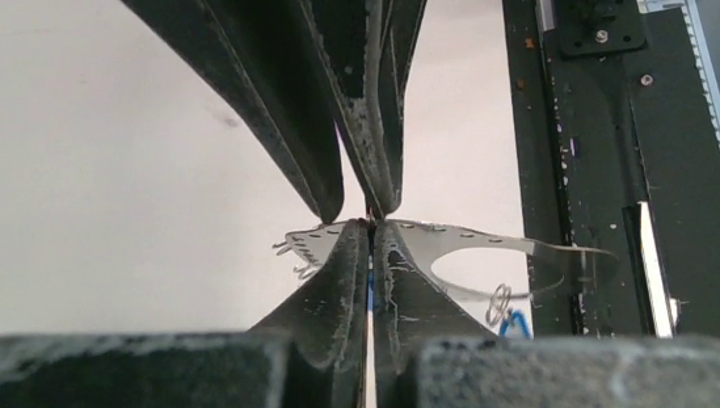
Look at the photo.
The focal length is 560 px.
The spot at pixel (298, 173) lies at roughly 0.12 m from the camera.
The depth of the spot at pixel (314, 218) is 0.49 m.
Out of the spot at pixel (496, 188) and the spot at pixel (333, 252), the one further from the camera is the spot at pixel (496, 188).
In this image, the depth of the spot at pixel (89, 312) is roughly 0.52 m.
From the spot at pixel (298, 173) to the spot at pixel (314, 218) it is 0.37 m.
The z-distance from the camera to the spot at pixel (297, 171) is 0.12 m.
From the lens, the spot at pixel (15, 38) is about 0.66 m away.
